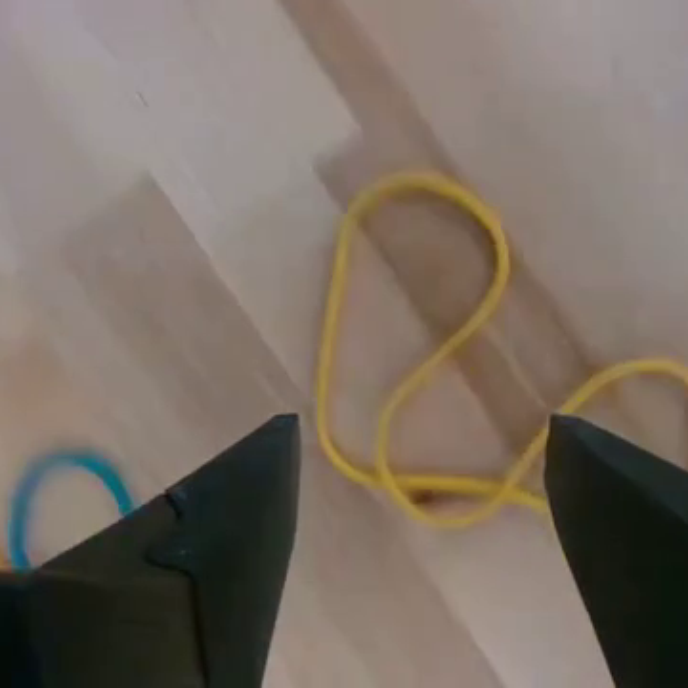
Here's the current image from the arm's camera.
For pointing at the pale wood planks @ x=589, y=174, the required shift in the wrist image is up.
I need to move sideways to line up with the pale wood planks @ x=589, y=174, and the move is 3.2 cm right.
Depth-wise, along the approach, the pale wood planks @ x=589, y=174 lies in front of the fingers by 3.2 cm.
